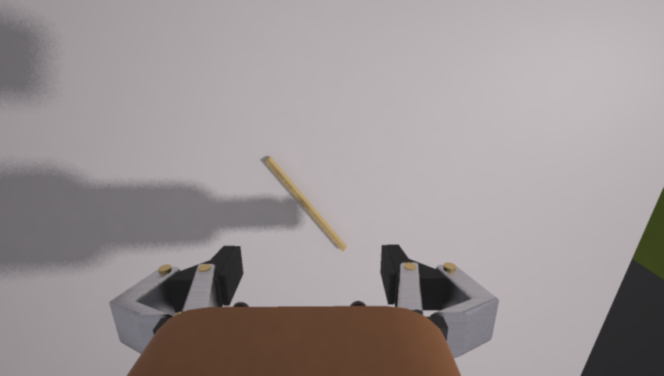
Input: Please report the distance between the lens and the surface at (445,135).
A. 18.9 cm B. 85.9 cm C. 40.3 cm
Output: A
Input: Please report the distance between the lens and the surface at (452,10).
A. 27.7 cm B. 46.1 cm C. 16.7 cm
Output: C
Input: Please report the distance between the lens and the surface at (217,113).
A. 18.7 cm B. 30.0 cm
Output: A
